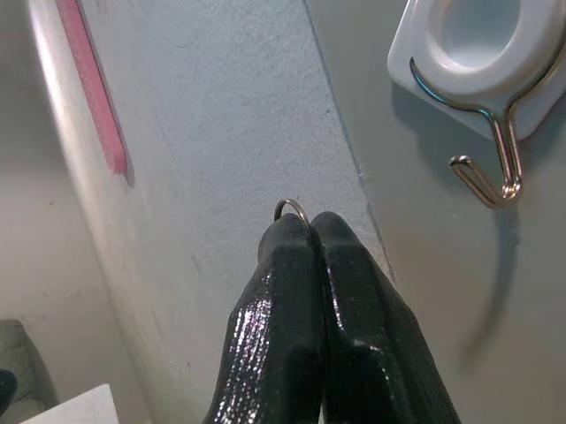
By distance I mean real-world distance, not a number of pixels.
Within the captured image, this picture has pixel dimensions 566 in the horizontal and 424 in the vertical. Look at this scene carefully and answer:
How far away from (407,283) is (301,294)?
63mm

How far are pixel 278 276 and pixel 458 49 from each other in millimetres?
67

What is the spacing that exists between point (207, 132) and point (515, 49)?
0.589ft

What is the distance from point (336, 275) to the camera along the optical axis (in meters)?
0.07

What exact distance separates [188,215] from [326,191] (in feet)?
0.66

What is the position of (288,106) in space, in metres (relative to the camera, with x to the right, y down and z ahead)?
(0.002, -0.042, 0.145)

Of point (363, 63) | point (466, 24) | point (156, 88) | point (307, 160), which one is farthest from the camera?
point (156, 88)

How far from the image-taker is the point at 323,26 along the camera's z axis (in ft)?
0.38

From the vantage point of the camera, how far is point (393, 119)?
0.10 meters

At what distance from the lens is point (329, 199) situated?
13.9 centimetres

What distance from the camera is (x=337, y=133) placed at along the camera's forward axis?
0.408 feet

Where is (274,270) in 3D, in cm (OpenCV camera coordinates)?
(-0.2, 1.1, 6.7)

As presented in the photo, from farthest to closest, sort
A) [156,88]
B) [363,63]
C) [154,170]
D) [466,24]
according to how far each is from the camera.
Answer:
[154,170] → [156,88] → [363,63] → [466,24]

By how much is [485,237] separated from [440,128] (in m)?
0.03

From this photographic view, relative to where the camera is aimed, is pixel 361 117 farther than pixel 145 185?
No

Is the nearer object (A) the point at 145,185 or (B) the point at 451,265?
(B) the point at 451,265

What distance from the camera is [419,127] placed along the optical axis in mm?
96

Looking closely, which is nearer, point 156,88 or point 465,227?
point 465,227

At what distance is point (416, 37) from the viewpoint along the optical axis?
0.09m

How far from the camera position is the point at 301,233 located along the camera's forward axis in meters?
0.08

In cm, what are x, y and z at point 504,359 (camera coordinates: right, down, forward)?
(5.8, 3.9, 9.5)

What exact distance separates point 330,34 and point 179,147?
193mm

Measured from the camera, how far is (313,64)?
0.12 metres
